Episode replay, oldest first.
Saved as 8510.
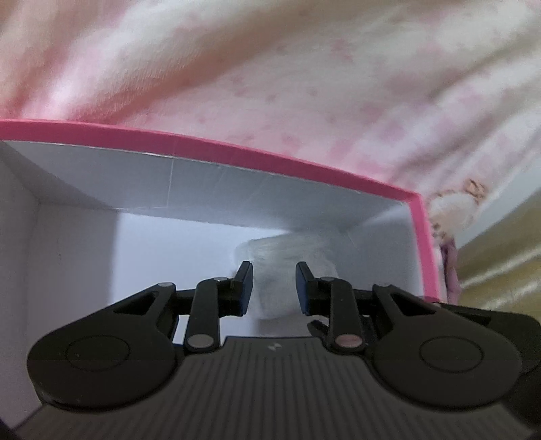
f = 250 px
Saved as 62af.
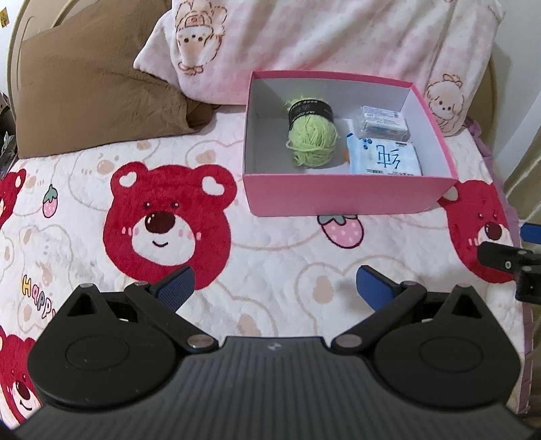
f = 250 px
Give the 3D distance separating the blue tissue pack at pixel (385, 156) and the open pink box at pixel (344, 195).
~0.102 m

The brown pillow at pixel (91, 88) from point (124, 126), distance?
~0.115 m

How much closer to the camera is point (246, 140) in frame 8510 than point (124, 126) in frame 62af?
0.218 m

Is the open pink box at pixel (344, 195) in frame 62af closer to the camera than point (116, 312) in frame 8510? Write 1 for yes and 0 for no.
0

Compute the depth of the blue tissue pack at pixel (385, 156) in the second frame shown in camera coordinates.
~0.347 m

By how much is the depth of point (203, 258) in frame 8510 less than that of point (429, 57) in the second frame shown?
0.126 m

